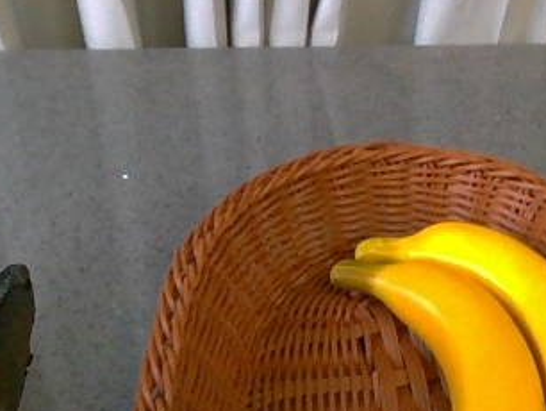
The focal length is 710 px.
- pixel (216, 234) distance to camera: 36.6 cm
- pixel (8, 401) depth: 9.3 cm
- pixel (84, 197) camera distance: 49.8 cm
- spatial distance pixel (84, 197) to pixel (334, 217): 18.6 cm
- lens-to-pixel (88, 369) distance: 38.4 cm
- pixel (334, 217)-pixel (366, 379) closer to camera: Pixel (366, 379)
